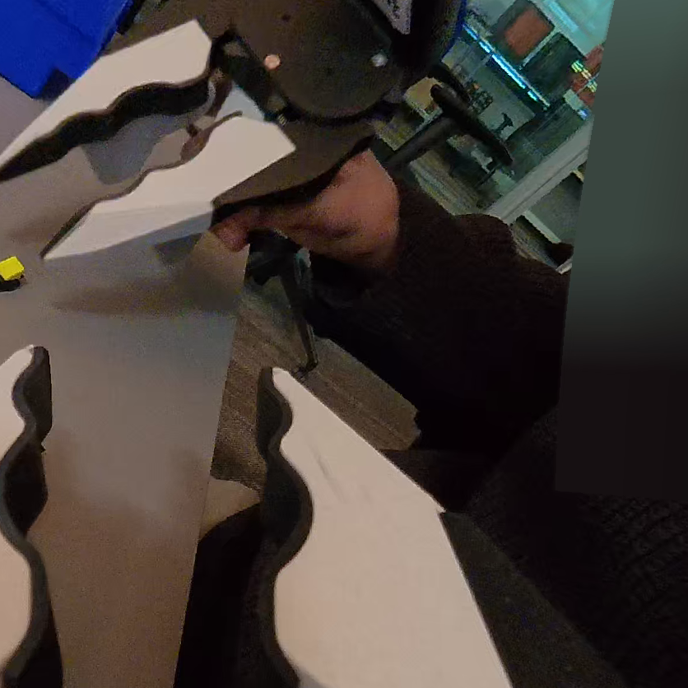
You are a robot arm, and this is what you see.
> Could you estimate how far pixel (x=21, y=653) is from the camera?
61 millimetres
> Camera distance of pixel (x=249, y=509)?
298 millimetres
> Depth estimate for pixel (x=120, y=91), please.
253 millimetres
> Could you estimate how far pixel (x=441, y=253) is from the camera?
383 millimetres
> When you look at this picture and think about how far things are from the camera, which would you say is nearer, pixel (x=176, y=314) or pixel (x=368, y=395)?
pixel (x=176, y=314)
